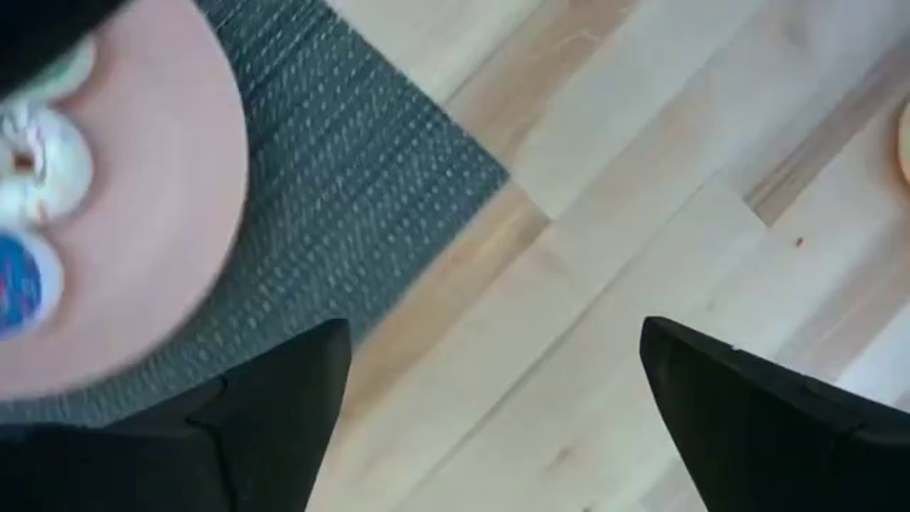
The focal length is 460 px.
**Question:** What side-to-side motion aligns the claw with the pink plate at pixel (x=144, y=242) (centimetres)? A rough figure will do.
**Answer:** Left by 15 cm

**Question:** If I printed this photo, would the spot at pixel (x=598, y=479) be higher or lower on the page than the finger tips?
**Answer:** Lower

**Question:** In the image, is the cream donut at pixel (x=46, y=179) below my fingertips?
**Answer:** No

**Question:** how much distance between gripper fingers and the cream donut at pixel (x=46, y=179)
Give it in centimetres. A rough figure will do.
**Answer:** 20 cm

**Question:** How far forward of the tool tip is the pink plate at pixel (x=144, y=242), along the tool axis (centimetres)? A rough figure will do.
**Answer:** 10 cm

